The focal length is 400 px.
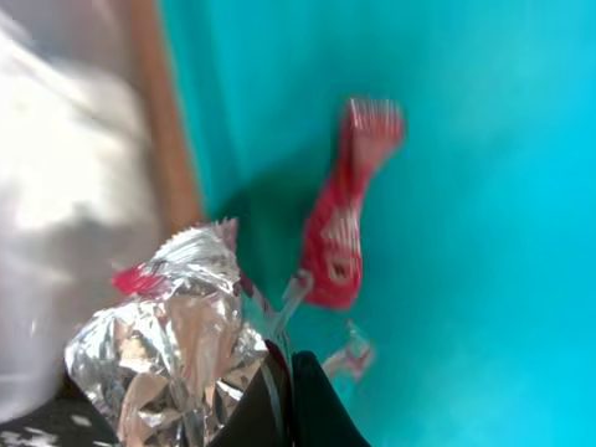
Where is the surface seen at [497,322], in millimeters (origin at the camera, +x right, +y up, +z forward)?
(90, -44, 182)

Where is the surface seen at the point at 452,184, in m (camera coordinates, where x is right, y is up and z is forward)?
(0.067, 0.017, 0.176)

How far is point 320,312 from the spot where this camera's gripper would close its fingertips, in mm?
106

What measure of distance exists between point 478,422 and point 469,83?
0.512ft

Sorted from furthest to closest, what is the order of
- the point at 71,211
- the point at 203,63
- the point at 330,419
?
1. the point at 71,211
2. the point at 203,63
3. the point at 330,419

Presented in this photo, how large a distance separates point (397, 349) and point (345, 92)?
4.84 inches

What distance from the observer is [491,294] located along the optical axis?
18.0 centimetres

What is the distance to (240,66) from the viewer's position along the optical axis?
0.617ft

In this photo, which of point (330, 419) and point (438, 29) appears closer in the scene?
point (330, 419)

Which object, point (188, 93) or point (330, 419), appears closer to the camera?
point (330, 419)

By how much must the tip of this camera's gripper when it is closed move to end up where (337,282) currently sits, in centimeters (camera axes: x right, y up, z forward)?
(2.1, 0.6, 9.6)

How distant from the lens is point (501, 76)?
0.541 ft

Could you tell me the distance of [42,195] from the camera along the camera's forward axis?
0.21 metres

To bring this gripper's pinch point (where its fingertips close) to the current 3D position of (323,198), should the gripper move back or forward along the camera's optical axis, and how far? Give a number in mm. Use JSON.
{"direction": "forward", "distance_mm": 93}

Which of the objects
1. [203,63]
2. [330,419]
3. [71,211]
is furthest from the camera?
[71,211]

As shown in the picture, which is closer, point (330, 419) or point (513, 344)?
point (330, 419)

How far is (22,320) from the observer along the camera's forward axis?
0.769 feet

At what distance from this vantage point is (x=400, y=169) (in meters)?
0.18

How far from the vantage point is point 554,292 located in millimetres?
174

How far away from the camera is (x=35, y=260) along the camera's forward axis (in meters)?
0.22

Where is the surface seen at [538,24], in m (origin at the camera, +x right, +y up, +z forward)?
(0.095, 0.079, 0.159)

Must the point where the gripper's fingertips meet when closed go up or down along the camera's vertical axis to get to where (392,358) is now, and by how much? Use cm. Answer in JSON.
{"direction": "down", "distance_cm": 3.1}

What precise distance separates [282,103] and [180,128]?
2.10 inches

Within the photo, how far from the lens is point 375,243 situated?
0.19 meters

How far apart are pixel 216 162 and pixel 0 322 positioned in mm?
168

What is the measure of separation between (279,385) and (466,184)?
0.13 metres
